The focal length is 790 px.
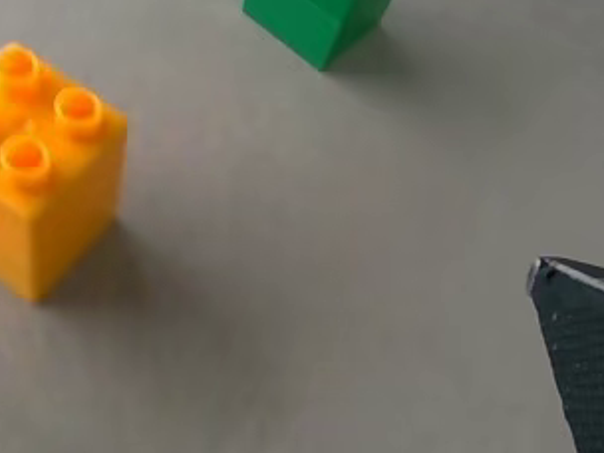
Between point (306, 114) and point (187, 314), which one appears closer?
point (187, 314)

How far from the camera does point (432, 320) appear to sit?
0.18 m

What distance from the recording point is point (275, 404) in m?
0.16

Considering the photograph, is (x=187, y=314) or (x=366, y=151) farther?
(x=366, y=151)

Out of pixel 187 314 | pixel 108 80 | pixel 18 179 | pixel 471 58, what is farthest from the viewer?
pixel 471 58

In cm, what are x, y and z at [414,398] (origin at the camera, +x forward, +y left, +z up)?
(16.9, -2.3, -3.6)

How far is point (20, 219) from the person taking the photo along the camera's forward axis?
0.441ft

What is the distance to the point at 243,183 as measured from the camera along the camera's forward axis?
0.19 metres

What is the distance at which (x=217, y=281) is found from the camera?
173 millimetres

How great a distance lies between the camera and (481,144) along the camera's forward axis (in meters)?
0.22

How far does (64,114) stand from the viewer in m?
0.14

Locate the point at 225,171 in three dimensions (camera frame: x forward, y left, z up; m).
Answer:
(0.192, 0.019, 0.013)

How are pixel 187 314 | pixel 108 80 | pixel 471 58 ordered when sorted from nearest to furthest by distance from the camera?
pixel 187 314
pixel 108 80
pixel 471 58

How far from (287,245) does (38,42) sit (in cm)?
8.5

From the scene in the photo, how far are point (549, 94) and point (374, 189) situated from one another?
0.07 meters

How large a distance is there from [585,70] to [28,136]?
6.63 inches

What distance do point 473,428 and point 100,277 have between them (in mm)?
85

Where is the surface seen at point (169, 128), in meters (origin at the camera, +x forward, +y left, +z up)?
(0.195, 0.033, 0.025)

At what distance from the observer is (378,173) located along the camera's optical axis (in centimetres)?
20.3

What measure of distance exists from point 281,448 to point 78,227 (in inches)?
2.37

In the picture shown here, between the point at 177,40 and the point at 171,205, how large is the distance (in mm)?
55

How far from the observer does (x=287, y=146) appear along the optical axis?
201 millimetres

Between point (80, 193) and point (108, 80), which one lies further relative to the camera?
point (108, 80)
